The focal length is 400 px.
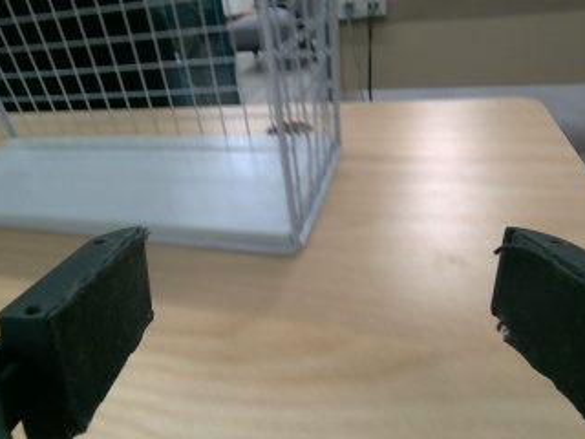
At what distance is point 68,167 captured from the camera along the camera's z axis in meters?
0.39

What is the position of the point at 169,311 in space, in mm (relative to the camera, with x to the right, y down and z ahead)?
(-68, 51, 219)

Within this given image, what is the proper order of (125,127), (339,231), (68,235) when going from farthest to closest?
(125,127) > (68,235) > (339,231)

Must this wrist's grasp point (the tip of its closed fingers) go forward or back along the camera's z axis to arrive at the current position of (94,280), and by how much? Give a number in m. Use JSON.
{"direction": "back", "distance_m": 0.041}

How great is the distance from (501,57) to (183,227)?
5.091ft

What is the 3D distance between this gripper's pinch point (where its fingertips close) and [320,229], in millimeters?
151

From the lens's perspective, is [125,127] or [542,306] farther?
[125,127]

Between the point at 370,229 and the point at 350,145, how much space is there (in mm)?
131

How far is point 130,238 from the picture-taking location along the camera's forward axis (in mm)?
86

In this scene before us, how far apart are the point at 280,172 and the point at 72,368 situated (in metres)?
0.27

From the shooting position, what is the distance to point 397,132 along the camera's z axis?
374mm

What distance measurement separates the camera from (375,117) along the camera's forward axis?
1.342 ft

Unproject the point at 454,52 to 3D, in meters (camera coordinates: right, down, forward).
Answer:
(0.596, -0.616, 1.461)

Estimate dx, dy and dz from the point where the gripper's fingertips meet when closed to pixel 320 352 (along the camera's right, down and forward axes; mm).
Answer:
(6, 55, 72)

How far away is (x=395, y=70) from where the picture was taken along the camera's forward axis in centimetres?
154.5

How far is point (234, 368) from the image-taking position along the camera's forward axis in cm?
18.3

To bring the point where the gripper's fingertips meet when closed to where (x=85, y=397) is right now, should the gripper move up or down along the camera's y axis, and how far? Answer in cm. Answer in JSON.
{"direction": "down", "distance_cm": 2.4}

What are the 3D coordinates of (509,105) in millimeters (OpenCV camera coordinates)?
(212, -112, 389)

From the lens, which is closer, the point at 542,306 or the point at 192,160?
the point at 542,306

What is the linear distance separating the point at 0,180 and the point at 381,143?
0.37 m

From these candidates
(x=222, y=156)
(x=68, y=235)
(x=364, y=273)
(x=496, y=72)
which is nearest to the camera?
(x=364, y=273)

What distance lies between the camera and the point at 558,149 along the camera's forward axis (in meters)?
0.31

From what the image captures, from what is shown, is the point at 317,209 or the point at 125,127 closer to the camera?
the point at 317,209

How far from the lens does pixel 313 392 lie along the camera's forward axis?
168mm

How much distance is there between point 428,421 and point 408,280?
0.08 meters

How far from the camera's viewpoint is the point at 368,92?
1607mm

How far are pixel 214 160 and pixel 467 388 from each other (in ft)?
0.91
